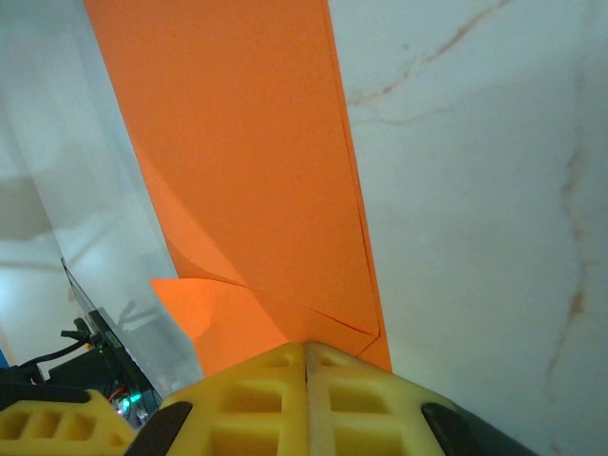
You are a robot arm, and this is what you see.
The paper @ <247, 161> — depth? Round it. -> about 3 in
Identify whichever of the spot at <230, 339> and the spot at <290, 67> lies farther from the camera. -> the spot at <230, 339>
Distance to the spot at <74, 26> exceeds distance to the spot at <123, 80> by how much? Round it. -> about 1 in
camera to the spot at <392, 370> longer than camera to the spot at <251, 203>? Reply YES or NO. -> NO
